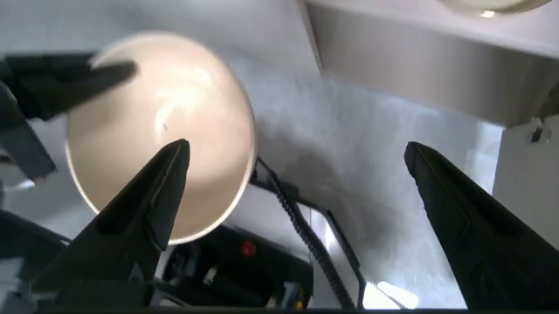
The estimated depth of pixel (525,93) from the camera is 0.52 meters.
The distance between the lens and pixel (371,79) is 0.60 meters.
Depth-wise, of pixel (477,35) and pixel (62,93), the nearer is pixel (62,93).
